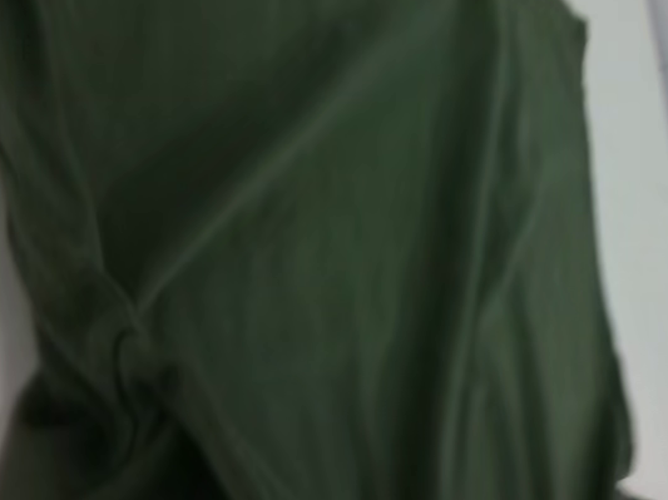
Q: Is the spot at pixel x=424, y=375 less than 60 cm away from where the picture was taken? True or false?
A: true
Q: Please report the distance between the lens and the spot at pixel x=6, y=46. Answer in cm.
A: about 20.4 cm
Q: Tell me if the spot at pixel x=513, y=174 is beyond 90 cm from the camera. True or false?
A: false
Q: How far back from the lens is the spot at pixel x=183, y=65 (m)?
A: about 0.259 m
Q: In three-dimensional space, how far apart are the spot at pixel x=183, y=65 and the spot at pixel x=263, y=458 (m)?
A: about 0.132 m
